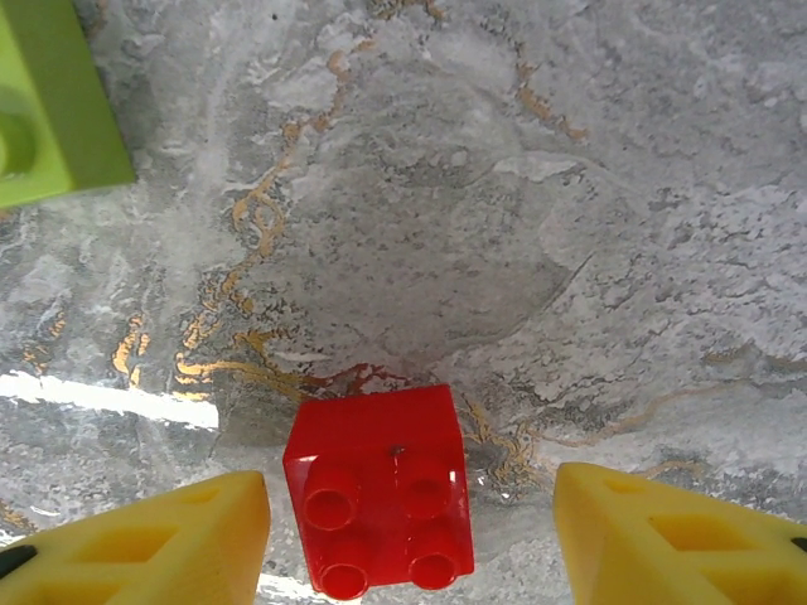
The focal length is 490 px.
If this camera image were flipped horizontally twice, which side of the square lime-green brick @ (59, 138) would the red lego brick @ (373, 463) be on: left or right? right
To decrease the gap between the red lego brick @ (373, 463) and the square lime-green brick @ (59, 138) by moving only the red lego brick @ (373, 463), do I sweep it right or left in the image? left
